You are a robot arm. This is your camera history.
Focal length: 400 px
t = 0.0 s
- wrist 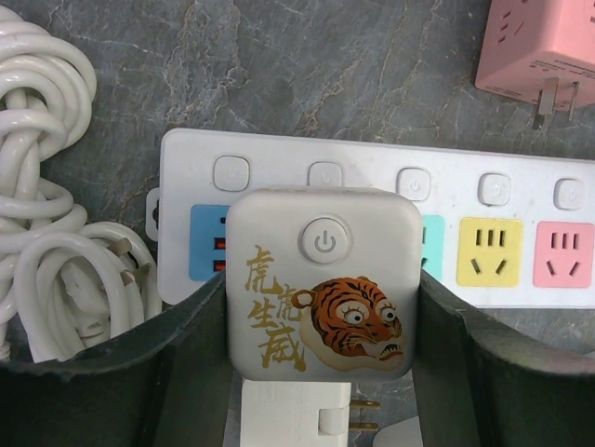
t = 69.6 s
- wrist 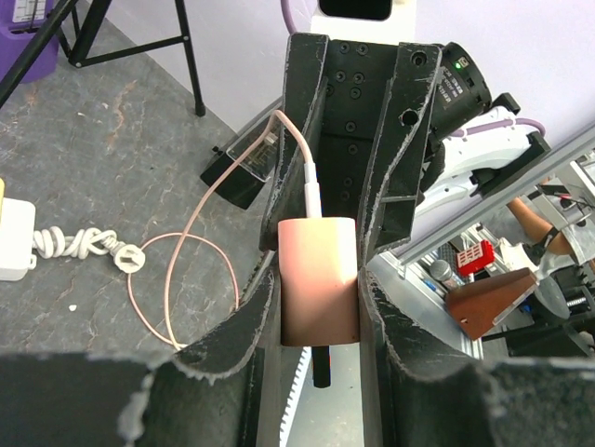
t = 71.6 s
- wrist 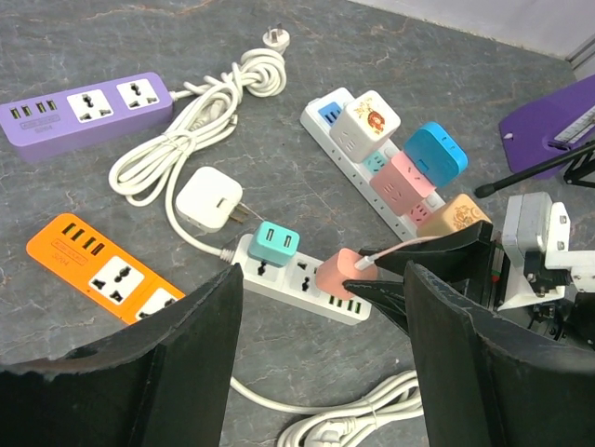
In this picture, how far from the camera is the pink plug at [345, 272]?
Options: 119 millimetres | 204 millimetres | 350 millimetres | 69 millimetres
350 millimetres
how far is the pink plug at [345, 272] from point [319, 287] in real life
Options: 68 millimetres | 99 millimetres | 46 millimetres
46 millimetres
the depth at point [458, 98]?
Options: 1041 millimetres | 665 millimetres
665 millimetres
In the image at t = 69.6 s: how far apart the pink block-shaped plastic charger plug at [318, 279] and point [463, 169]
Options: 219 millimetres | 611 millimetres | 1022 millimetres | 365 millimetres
365 millimetres
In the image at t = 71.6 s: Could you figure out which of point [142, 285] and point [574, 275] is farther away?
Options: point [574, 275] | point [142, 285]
point [142, 285]
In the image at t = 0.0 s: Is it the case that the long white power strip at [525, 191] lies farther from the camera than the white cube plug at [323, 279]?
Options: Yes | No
Yes
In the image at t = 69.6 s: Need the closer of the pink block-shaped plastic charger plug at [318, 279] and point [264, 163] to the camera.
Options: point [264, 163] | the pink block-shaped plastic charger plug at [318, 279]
the pink block-shaped plastic charger plug at [318, 279]
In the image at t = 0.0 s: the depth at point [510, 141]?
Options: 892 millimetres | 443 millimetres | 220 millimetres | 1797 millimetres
220 millimetres
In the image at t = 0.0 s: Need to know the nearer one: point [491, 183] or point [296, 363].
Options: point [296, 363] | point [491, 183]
point [296, 363]
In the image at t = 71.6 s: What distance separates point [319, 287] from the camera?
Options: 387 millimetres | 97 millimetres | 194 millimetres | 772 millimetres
387 millimetres
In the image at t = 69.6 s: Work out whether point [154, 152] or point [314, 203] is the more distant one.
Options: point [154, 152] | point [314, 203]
point [154, 152]
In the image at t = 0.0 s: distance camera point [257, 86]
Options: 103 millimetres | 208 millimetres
208 millimetres
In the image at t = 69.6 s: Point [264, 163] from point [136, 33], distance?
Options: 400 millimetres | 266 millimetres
400 millimetres
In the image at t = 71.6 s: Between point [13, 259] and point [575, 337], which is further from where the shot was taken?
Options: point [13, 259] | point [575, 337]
point [13, 259]
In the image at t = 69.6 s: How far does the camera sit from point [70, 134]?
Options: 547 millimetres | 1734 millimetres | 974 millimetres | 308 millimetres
547 millimetres
